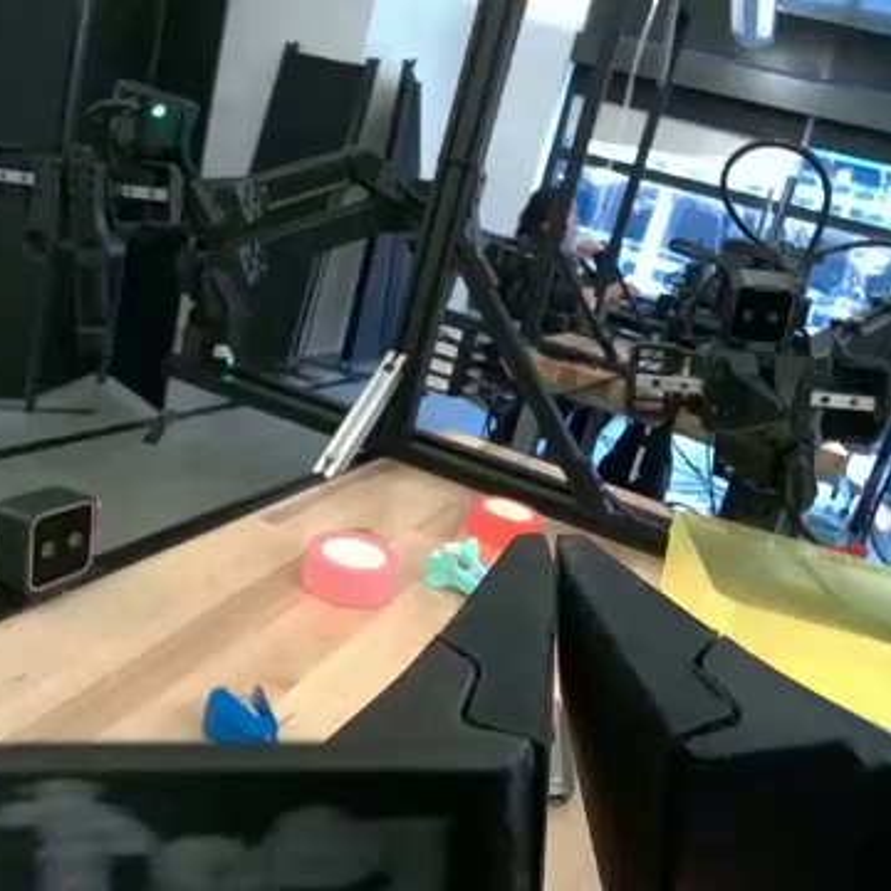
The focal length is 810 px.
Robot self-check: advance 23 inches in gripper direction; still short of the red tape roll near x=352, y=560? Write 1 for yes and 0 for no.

0

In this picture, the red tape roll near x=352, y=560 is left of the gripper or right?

Left

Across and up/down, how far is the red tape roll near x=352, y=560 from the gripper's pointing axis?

Left by 4.0 inches / down by 8.0 inches

